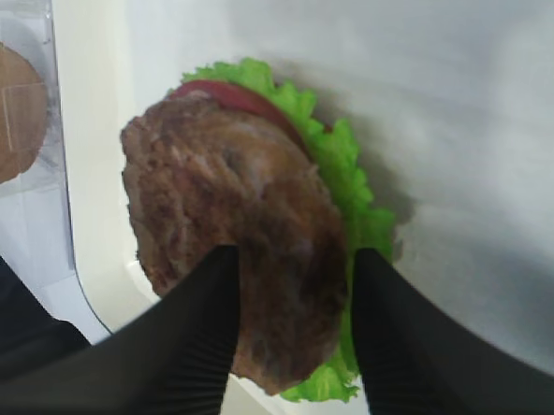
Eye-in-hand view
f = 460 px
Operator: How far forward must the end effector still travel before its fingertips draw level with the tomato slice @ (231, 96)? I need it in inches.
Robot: 1.0 inches
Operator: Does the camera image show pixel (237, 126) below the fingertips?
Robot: no
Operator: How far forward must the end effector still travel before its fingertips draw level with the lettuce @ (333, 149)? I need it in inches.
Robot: 0.6 inches
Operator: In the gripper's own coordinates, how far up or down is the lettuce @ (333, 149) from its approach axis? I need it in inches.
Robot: 1.1 inches up
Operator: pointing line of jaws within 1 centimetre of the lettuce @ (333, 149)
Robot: no
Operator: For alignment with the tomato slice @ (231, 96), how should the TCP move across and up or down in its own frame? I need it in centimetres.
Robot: 1.9 centimetres left, 4.2 centimetres up
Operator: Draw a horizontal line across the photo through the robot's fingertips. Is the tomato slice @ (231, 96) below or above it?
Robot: above
